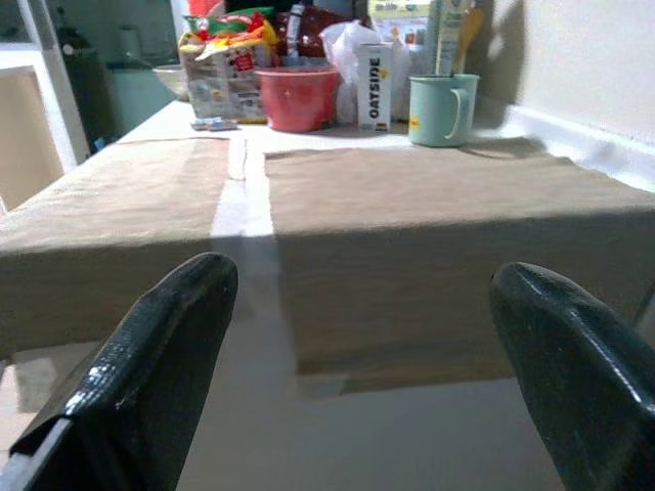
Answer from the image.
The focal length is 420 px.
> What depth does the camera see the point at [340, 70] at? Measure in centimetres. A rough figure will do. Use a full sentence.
The estimated depth of the point at [340, 70] from the camera is 56 centimetres.
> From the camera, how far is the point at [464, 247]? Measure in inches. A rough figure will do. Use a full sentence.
The point at [464, 247] lies at roughly 13 inches from the camera.
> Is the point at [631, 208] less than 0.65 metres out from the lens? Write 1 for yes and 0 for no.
1
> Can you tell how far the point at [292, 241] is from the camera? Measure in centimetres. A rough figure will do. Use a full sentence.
The camera is separated from the point at [292, 241] by 29 centimetres.
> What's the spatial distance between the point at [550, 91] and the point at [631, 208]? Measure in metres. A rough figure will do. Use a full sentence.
The Euclidean distance from the point at [550, 91] to the point at [631, 208] measures 0.23 metres.
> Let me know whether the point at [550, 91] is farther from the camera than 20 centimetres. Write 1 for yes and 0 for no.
1
